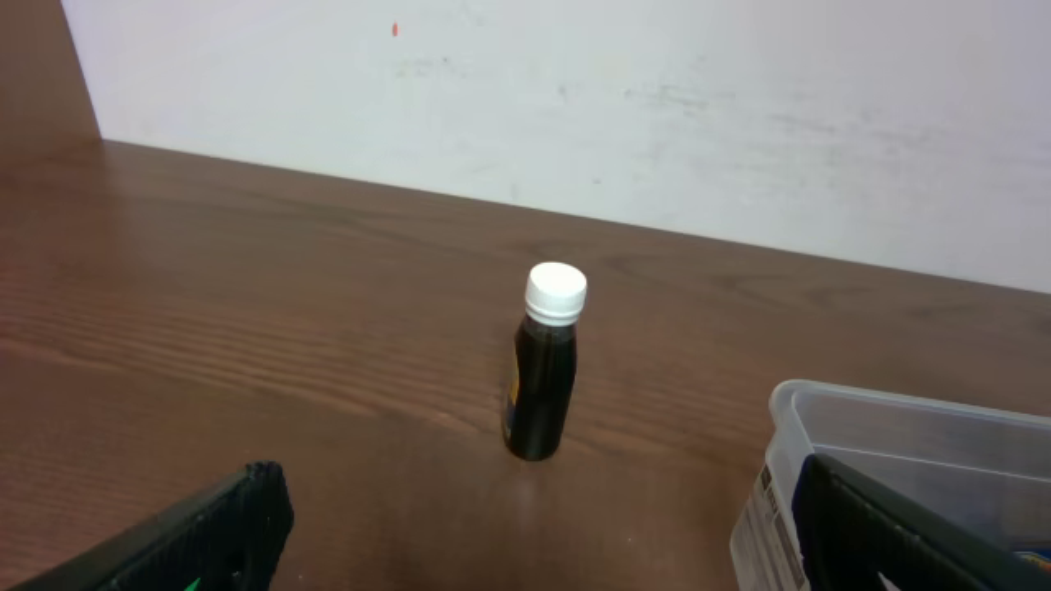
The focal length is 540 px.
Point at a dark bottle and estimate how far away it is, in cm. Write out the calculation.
Pixel: (555, 288)
Edge pixels: (515, 357), (575, 366)
Span in the image = √((575 − 515)² + (366 − 357)²) = 61 px
Actual span ≈ 3.2 cm
Distance = focal length × actual span ÷ span in the image = 540 × 3.2 ÷ 61 = 28.3 cm
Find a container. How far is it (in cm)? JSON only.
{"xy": [958, 453], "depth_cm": 24.8}
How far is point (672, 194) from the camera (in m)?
0.595
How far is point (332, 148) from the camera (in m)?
0.610
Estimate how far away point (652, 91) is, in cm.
54.0
